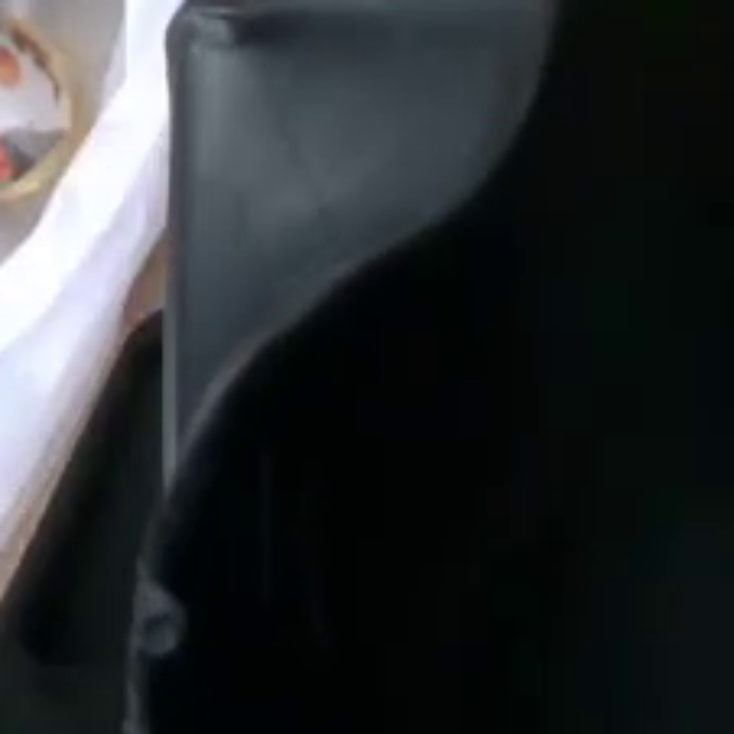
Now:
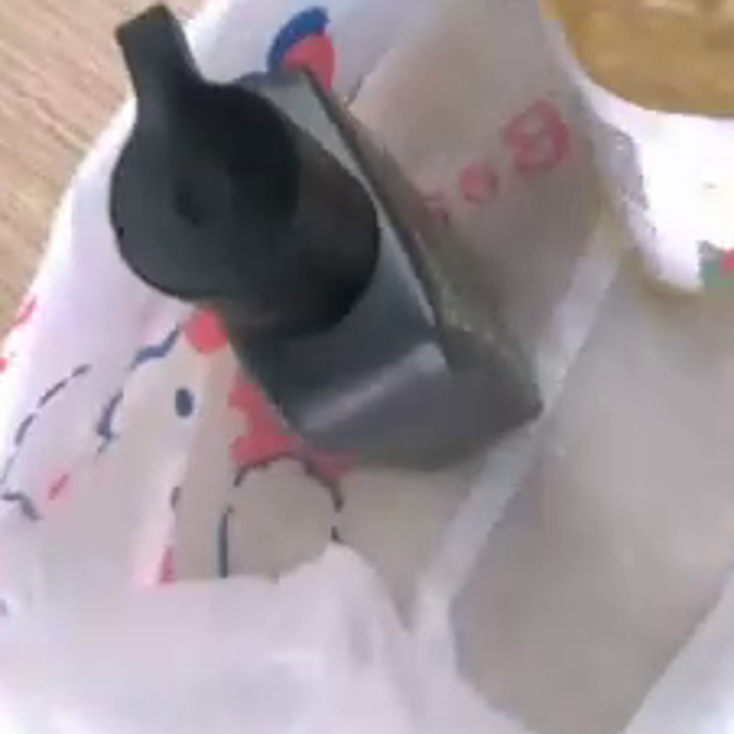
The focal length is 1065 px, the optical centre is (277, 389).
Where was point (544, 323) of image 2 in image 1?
out of view
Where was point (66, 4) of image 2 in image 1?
out of view
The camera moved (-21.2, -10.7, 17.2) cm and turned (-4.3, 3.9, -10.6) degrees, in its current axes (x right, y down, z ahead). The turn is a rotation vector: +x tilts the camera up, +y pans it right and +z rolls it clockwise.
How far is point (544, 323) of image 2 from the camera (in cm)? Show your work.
Match in image 1: out of view, so can't triangulate
Depth by eye ≈ 24.5 cm
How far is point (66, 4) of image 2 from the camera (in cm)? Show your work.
Match in image 1: out of view, so can't triangulate
Depth by eye ≈ 31.5 cm
